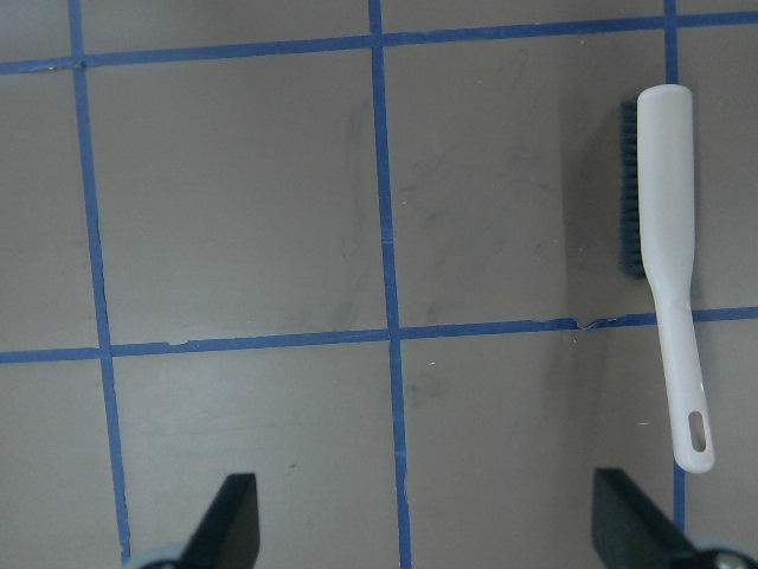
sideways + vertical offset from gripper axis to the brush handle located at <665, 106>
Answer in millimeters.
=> It's 190 mm right and 164 mm up in the gripper's frame.
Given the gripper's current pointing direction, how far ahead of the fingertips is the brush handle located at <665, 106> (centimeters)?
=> Close to 24.7 cm.
